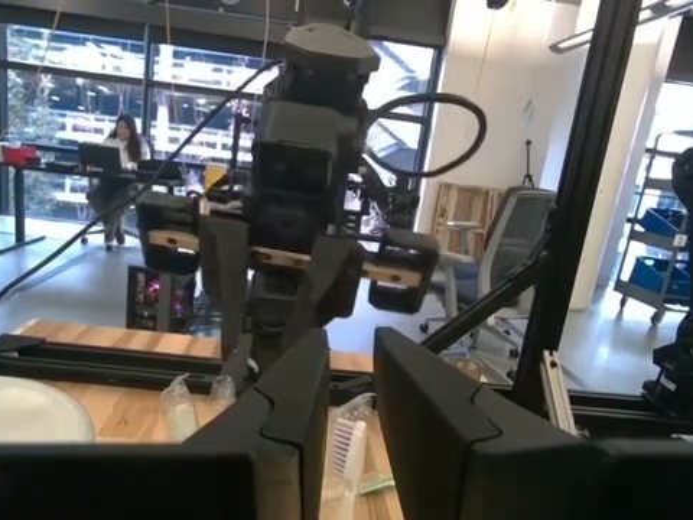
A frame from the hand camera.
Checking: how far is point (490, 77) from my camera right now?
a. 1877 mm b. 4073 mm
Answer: b. 4073 mm
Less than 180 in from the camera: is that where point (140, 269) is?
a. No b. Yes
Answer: b. Yes
